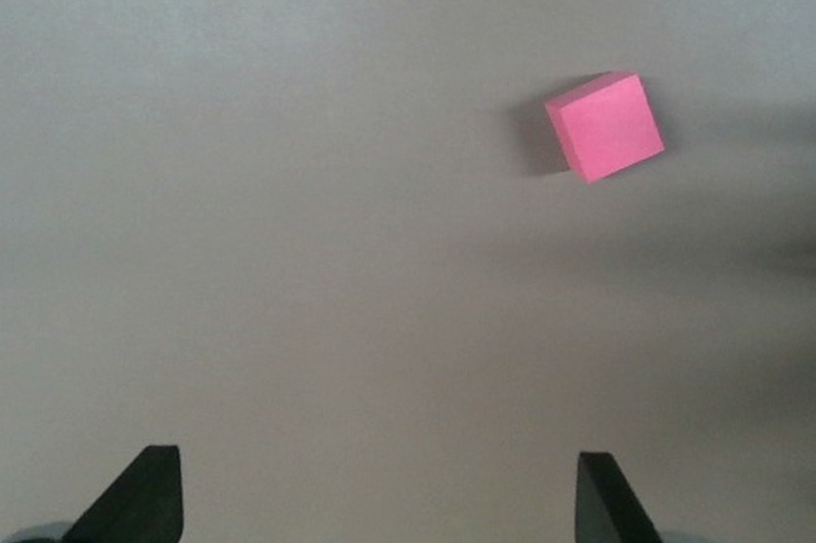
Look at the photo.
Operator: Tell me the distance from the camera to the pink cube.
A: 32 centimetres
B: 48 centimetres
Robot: B
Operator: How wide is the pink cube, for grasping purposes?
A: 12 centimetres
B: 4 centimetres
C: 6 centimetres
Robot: C
